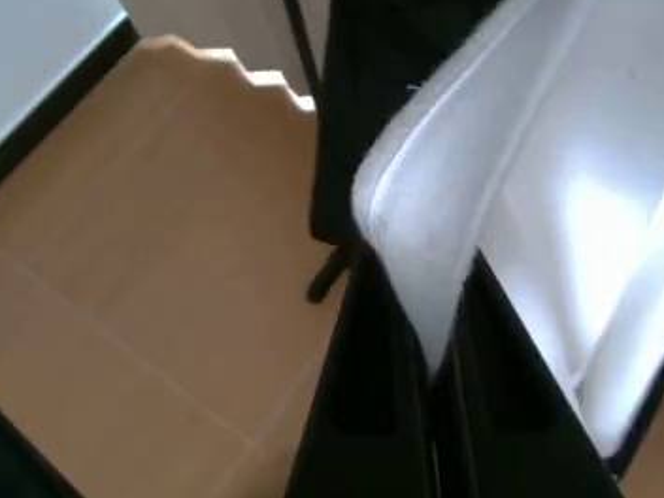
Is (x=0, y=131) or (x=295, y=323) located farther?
(x=0, y=131)

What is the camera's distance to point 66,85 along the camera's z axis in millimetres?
1781

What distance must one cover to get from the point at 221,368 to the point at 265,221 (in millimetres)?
387

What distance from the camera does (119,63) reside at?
6.265ft

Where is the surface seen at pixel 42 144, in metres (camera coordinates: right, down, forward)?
(-0.813, -0.296, 1.805)

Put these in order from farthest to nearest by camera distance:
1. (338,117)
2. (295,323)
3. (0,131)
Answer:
(0,131) > (295,323) > (338,117)

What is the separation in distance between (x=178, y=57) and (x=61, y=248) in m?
0.675

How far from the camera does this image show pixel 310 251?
1506 mm

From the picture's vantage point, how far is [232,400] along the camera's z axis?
1357 millimetres

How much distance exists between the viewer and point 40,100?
174.8 centimetres

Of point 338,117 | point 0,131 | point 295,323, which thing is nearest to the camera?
point 338,117

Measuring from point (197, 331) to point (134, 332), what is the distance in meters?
0.151

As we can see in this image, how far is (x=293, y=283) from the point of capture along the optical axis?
4.831 ft

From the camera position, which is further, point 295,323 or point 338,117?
point 295,323

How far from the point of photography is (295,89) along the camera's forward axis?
5.621 ft

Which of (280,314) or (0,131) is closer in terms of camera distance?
(280,314)

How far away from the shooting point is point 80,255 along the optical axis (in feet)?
5.258

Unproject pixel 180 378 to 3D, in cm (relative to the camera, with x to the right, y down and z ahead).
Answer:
(-33.5, 29.1, 140.1)

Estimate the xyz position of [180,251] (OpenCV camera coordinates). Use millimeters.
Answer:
(-371, 8, 1564)

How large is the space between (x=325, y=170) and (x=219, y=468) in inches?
33.58

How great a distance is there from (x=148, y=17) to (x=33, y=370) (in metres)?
1.014

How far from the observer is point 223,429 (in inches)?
52.31

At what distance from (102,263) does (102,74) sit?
2.039 feet
